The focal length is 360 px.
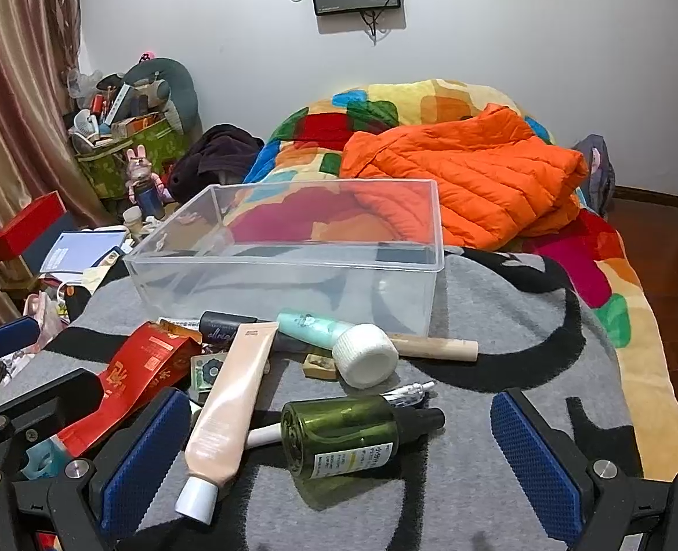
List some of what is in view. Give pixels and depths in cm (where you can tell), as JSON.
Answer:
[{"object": "green bottle", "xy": [346, 438], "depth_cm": 16.0}, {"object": "beige tube", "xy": [230, 406], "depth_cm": 20.2}, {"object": "grey-and-black blanket", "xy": [491, 488], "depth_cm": 16.3}, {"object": "clear bin", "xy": [288, 256]}]

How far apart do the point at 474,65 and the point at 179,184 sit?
4.708ft

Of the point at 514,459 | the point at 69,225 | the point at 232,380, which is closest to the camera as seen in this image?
the point at 514,459

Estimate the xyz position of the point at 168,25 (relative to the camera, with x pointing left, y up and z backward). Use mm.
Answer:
(939, 1403, -1466)

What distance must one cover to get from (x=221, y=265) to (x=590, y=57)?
1993 mm

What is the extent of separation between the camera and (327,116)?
0.899 m

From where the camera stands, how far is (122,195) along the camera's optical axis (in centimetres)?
170.5

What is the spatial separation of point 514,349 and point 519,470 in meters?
0.187

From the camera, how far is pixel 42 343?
0.571m

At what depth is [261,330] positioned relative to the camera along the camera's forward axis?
24.5 cm

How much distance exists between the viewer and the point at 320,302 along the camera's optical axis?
0.259 meters

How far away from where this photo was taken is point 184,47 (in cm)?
155.1

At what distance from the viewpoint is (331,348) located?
244 millimetres

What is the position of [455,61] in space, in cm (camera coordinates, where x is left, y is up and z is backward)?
(-56.2, 104.4, -145.2)

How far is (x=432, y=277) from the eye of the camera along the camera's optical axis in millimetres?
227

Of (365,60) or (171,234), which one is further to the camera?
(365,60)

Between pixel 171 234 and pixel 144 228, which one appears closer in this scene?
pixel 171 234

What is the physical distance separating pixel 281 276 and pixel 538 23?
1.840m
